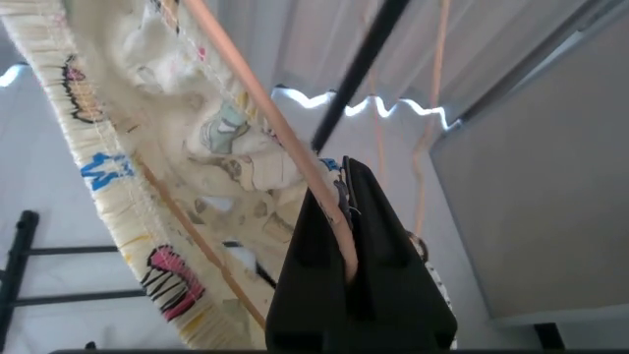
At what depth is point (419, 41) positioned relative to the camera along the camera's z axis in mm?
1235

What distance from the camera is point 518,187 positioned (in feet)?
3.832

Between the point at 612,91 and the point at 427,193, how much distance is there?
71.1cm

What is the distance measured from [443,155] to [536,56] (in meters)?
0.529

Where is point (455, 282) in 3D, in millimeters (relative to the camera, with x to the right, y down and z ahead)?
(612, 448, 1325)

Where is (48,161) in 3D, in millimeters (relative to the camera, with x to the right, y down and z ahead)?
(-879, -48, 1061)

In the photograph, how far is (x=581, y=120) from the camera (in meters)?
0.994

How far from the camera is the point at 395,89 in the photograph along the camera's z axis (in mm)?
1488

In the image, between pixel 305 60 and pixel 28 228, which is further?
pixel 305 60

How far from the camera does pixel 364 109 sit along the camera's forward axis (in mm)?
1525

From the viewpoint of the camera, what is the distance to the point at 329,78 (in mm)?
1378

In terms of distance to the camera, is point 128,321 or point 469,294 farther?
point 469,294

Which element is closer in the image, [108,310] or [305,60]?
[108,310]

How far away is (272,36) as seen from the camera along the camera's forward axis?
1080 mm

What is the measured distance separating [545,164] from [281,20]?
1022mm

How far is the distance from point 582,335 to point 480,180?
625mm

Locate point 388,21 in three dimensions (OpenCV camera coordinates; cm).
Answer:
(7.2, -14.2, 28.9)

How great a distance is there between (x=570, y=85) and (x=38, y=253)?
175.3cm

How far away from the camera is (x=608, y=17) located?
96.1 centimetres

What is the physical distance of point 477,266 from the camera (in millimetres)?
1326

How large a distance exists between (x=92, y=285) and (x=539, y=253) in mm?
1471
